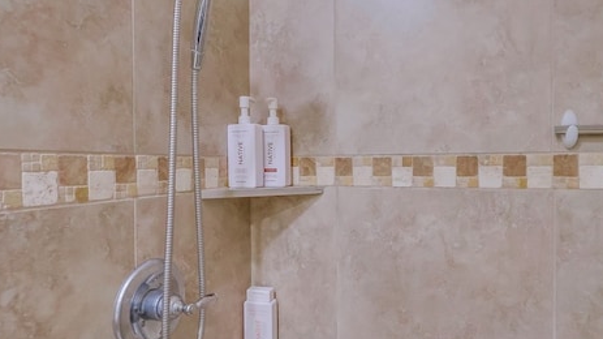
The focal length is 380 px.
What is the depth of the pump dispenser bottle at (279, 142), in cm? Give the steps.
Edges: (275, 98), (277, 187)
Actual size ≈ 23.5 cm
Apparent size = sqrt((277 - 275)^2 + (187 - 98)^2) = 89 px
Distance from the camera = focal length * actual size / apparent size = 380 * 23.5 / 89 = 100.3 cm
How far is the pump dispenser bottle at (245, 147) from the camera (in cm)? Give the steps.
Edges: (245, 95), (245, 188)
Actual size ≈ 23.3 cm
Apparent size = 188 - 95 = 93 px
Distance from the camera = focal length * actual size / apparent size = 380 * 23.3 / 93 = 95.2 cm
